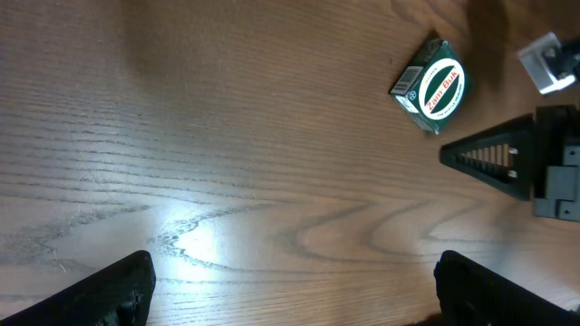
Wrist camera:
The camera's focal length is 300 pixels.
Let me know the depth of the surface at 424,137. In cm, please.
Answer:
32 centimetres
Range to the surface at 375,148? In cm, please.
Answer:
30 centimetres
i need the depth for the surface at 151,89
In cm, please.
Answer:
20 centimetres
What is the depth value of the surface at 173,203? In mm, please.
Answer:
237 millimetres
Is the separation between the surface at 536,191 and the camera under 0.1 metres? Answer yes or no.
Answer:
No
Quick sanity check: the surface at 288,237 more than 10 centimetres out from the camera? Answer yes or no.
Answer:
Yes
